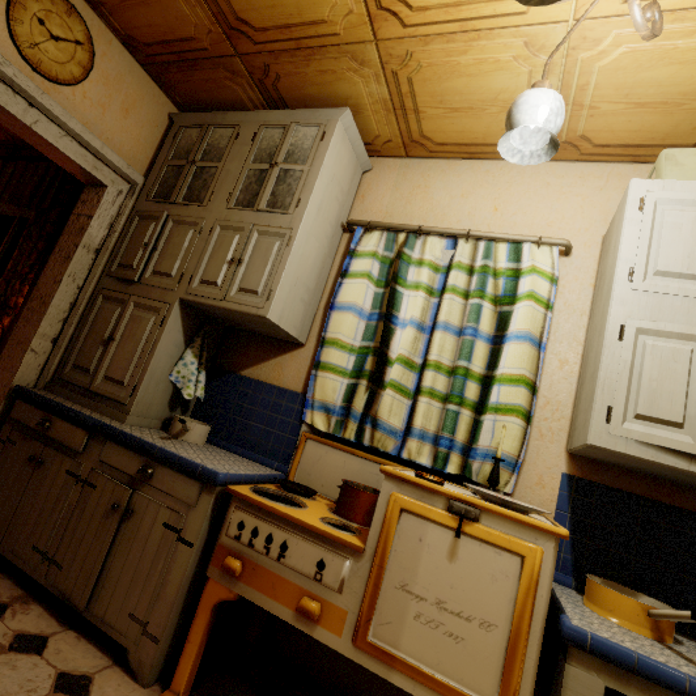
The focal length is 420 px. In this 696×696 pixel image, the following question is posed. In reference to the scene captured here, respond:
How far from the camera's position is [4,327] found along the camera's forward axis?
3.32 m

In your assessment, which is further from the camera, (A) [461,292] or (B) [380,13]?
(A) [461,292]

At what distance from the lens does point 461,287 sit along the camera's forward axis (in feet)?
7.54

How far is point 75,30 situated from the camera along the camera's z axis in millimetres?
2138

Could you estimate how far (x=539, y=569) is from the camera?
1374 mm

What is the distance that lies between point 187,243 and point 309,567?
6.07 ft

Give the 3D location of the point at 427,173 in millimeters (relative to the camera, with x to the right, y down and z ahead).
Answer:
(500, -1122, 2631)

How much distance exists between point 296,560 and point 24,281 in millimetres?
3373

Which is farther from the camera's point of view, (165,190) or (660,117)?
(165,190)

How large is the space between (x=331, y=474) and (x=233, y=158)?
1957mm

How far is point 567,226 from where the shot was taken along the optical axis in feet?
7.46

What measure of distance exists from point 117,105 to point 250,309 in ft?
5.41

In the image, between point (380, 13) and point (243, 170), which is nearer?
point (380, 13)

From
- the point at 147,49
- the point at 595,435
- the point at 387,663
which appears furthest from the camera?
the point at 147,49

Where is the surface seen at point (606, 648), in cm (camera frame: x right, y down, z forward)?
(72, 83, 127)

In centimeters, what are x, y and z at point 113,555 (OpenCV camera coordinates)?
(-102, 89, 182)

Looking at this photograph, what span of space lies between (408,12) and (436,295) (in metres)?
1.34

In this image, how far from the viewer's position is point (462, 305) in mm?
2278

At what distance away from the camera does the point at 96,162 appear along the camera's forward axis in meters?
2.43

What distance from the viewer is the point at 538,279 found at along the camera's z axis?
2.11m

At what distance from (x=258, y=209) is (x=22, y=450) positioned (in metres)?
1.79

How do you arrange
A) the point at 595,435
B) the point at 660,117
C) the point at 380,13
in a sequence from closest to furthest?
1. the point at 595,435
2. the point at 380,13
3. the point at 660,117

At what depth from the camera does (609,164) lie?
7.54 feet
